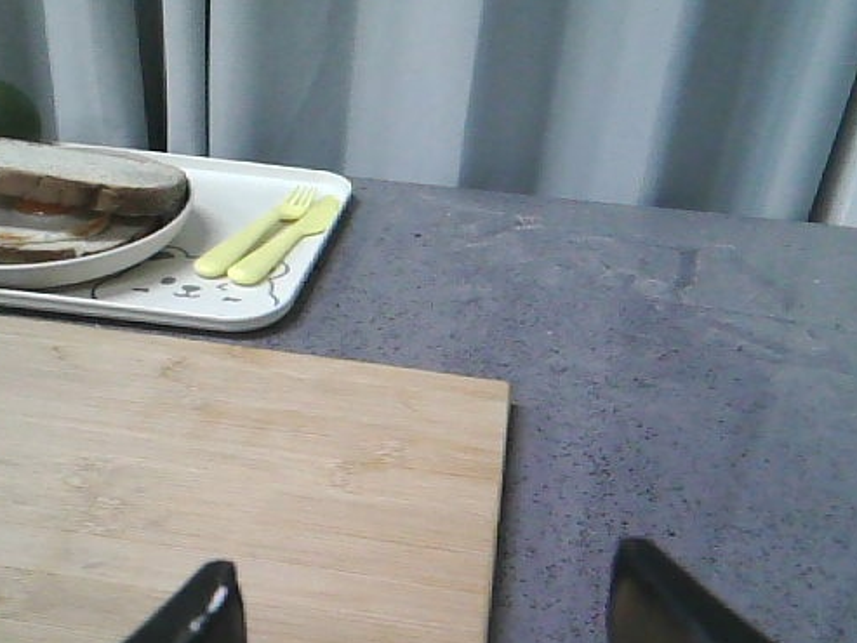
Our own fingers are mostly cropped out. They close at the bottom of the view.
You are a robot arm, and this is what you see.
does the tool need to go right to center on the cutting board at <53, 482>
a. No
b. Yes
a
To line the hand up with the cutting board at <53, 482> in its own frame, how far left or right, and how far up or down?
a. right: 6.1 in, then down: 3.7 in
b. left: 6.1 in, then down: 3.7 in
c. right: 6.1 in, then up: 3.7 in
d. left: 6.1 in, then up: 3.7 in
b
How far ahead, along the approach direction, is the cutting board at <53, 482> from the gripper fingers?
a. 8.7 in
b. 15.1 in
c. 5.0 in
a
